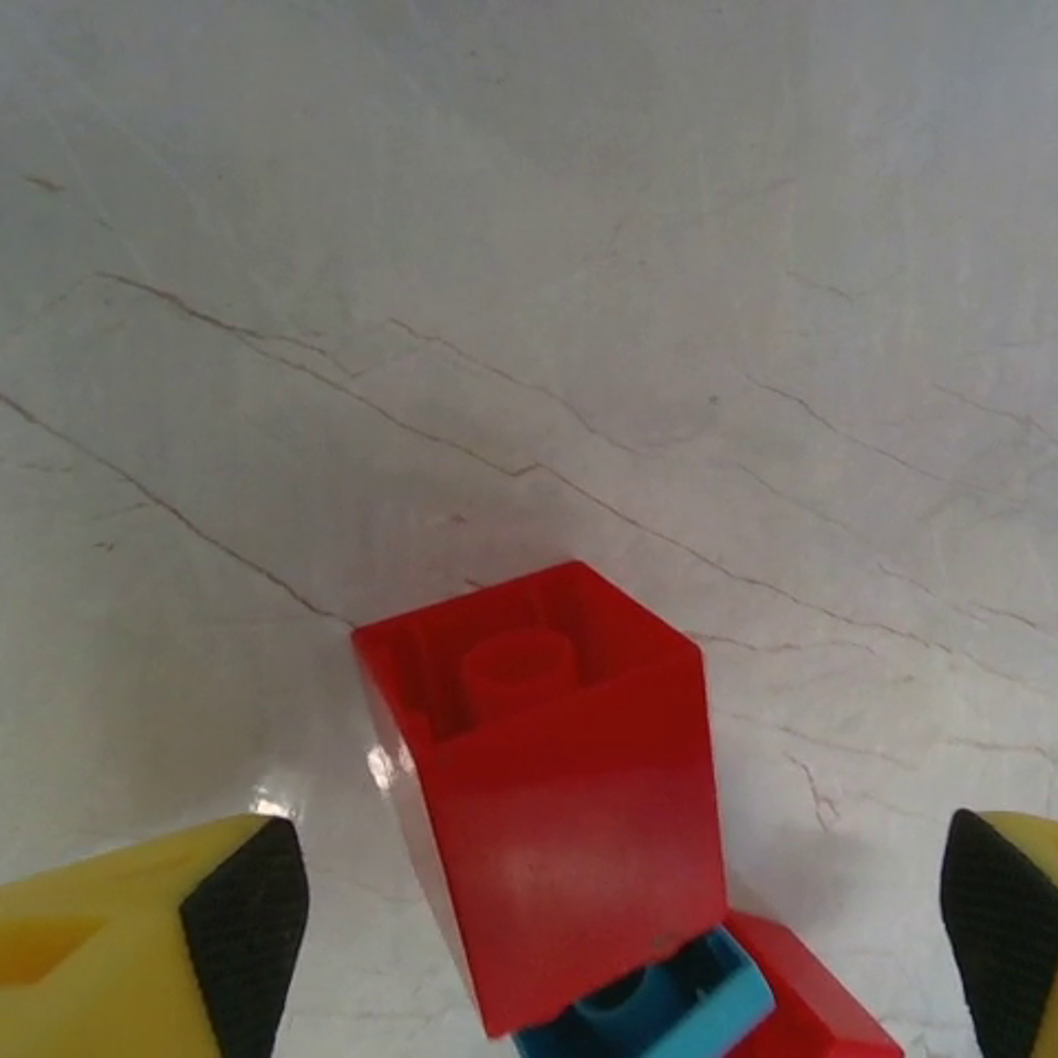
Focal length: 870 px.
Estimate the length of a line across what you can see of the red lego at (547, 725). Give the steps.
Actual size ≈ 4.7 cm
Opposite edges: (504, 585), (625, 972)
Size in the image = √((625 − 504)² + (972 − 585)²) = 405 px
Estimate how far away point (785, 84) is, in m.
0.111
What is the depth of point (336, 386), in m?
0.096
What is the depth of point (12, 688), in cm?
9.0
